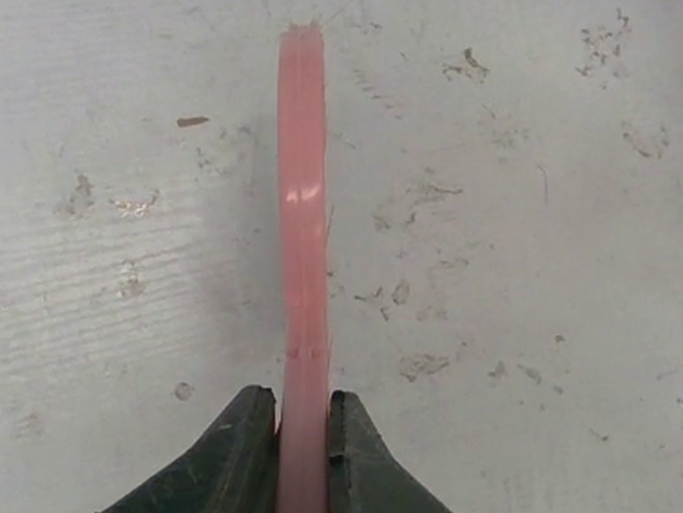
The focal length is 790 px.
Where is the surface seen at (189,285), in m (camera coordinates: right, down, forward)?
(-0.062, 0.012, 0.318)

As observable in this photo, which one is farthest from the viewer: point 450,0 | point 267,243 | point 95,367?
point 450,0

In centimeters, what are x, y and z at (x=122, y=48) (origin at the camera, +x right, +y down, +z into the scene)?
(-8.9, -8.4, 32.3)

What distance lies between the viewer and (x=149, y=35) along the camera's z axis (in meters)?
0.326

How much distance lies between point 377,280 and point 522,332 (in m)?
0.070

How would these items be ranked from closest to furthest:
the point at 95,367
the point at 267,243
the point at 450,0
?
the point at 95,367
the point at 267,243
the point at 450,0

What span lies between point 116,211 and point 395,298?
0.121 meters

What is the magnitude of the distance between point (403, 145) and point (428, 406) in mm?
113

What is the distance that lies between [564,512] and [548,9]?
22.7cm

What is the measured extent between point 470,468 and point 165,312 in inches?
5.74

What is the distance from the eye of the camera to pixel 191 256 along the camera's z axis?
1.049ft

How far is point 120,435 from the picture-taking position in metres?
0.305

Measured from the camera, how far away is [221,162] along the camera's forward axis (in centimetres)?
32.7

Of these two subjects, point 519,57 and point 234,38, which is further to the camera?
point 519,57

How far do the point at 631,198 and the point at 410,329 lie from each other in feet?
0.405

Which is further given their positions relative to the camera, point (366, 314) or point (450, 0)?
point (450, 0)

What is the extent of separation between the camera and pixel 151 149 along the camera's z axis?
12.63 inches

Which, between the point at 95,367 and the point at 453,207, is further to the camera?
the point at 453,207

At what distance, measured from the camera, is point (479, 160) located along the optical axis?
0.352m

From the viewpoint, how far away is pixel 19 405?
29.8 cm

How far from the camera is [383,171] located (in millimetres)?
342

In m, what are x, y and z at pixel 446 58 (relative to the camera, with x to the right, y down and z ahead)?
(0.046, -0.087, 0.354)

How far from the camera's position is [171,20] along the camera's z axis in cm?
32.9
